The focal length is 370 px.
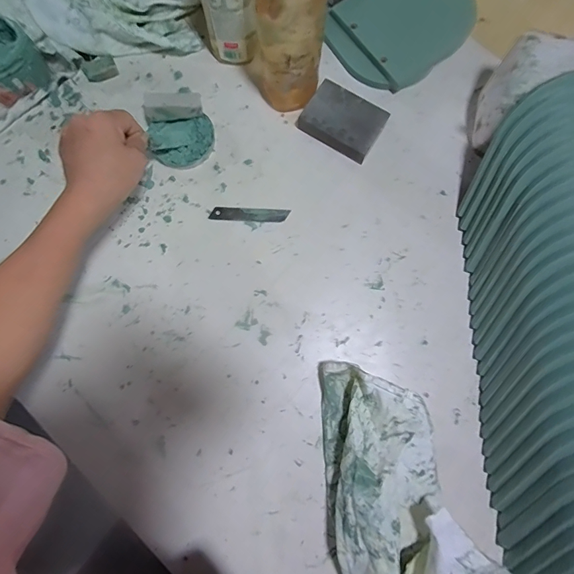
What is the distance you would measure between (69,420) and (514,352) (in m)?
0.495

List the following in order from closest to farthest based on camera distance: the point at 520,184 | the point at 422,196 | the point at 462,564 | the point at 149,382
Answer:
the point at 462,564 < the point at 520,184 < the point at 149,382 < the point at 422,196

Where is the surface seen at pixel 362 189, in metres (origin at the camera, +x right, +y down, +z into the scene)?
(0.098, -0.127, 0.480)

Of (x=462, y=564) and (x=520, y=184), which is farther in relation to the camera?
(x=520, y=184)

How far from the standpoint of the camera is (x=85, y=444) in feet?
1.363

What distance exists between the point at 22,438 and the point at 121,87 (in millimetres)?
449

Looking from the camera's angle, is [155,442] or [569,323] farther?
[155,442]

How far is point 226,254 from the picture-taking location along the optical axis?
0.463 meters

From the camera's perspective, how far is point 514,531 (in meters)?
0.385

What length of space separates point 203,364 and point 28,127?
15.42 inches

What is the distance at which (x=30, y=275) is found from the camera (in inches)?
12.79

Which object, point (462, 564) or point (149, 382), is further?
point (149, 382)

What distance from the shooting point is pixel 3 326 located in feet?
1.017

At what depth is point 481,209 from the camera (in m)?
0.438

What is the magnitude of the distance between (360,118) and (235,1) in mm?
196

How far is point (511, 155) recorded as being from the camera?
40.1 cm

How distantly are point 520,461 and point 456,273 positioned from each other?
0.215m

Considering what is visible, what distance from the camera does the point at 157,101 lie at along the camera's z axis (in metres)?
0.453

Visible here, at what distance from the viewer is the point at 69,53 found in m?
0.499

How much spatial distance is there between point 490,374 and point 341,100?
0.385 meters

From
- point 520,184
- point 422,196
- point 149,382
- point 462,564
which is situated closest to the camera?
point 462,564

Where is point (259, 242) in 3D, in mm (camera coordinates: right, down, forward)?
(-35, -57, 468)

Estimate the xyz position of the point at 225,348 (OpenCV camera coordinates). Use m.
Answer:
(-0.073, 0.074, 0.443)
